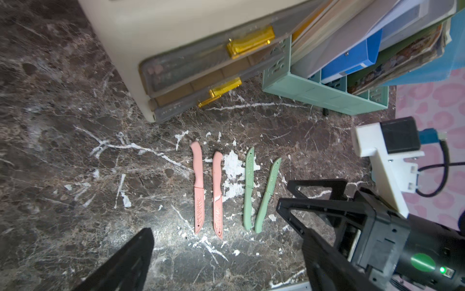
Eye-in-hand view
The gripper must shift which way to line up with the green knife at pixel (275, 168), left or right? Answer: Right.
Check whether the pink knife at pixel (199, 196) sits less than 10 centimetres away from the jaw tips. (yes/no) Answer: No.
How far must I push the gripper forward so the fingertips line up with the green knife at pixel (275, 168)? Round it. Say it as you would aloud. Answer: Twenty-six centimetres.
